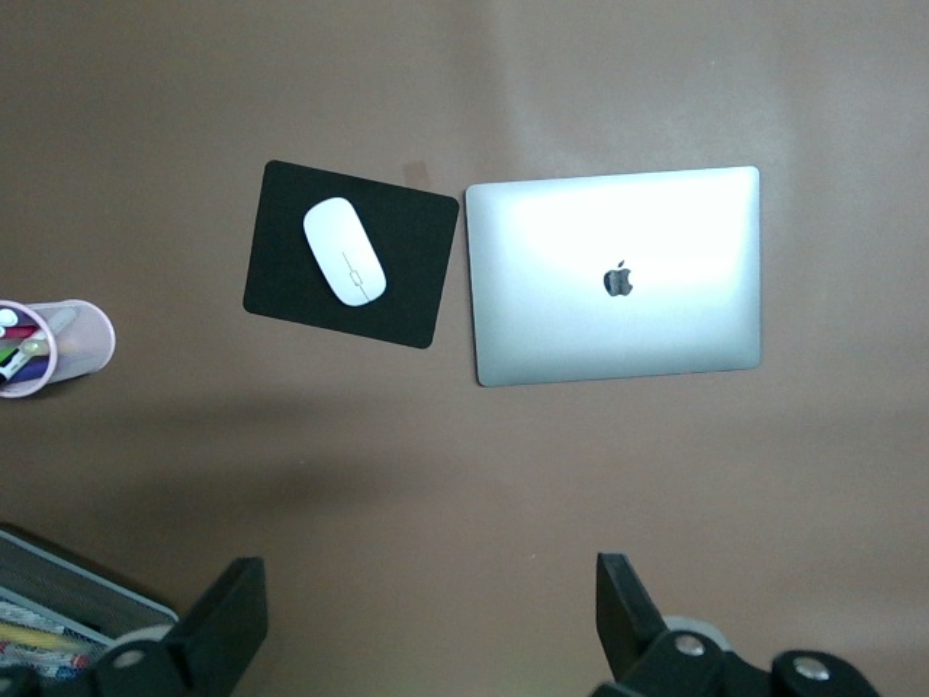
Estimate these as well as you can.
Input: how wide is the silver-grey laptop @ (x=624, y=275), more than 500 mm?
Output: no
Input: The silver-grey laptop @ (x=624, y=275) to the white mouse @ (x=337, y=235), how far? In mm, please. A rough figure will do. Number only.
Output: 298
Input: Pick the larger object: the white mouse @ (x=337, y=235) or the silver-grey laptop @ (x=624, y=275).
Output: silver-grey laptop
